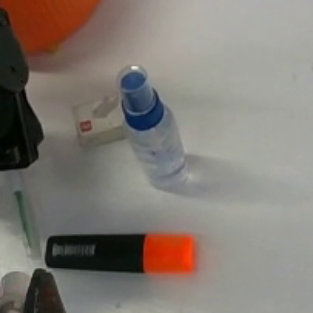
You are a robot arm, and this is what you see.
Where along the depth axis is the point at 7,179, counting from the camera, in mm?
The camera is 469 millimeters from the point at 7,179.

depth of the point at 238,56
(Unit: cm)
About 47.8 centimeters from the camera.

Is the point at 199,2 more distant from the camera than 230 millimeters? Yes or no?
yes

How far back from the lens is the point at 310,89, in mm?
Roughly 457 millimeters.

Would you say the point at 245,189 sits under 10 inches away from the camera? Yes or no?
no

